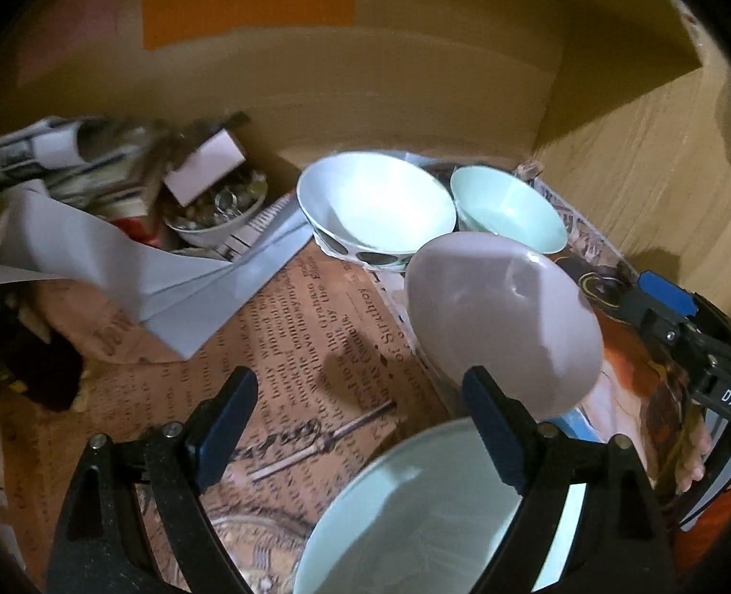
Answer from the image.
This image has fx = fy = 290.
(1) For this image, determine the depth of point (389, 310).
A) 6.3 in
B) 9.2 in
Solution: B
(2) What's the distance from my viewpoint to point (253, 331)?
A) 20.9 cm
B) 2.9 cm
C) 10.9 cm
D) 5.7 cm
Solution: A
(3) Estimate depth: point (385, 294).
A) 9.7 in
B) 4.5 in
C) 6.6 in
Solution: A
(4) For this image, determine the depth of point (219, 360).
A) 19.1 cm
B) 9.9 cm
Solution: A
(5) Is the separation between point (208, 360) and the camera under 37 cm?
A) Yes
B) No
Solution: A
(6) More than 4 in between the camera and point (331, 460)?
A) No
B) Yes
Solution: B
